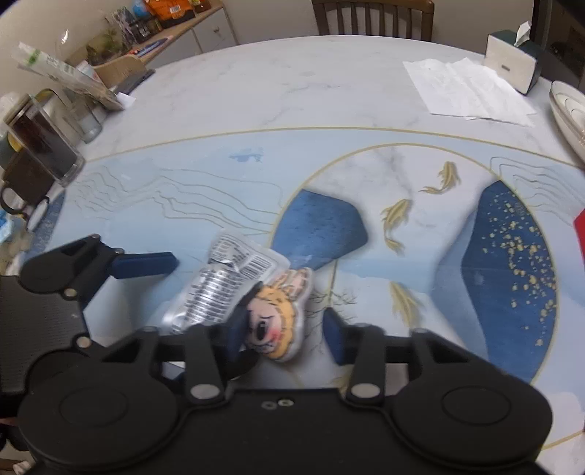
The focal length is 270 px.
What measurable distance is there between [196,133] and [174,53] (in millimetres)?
561

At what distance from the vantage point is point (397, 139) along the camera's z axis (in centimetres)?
23.8

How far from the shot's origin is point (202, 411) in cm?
5.0

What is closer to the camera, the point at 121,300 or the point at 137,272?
the point at 137,272

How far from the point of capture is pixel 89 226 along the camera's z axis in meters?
0.28

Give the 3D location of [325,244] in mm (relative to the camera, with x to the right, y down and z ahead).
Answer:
(29, -4, 201)

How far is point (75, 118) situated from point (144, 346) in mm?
533

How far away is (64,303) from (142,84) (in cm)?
56.6

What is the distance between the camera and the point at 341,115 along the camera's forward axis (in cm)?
26.7

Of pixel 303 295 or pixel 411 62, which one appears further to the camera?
pixel 411 62

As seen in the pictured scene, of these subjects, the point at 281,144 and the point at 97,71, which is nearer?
the point at 281,144

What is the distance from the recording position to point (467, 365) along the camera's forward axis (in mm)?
58

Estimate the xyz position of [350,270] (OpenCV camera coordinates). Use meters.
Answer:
(0.045, 0.015, 0.188)

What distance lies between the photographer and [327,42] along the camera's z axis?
1.237 ft

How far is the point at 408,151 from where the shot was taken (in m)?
0.23

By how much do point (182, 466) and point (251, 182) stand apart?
0.768ft

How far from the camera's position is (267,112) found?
29.5cm

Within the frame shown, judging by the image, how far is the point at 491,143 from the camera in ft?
0.71

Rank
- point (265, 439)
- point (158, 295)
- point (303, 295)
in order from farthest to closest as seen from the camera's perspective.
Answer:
point (158, 295) → point (303, 295) → point (265, 439)

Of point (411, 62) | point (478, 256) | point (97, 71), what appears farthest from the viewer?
point (97, 71)

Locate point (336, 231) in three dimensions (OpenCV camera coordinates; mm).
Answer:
(38, -14, 205)

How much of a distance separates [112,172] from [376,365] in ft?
1.29

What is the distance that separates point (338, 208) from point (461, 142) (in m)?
0.16
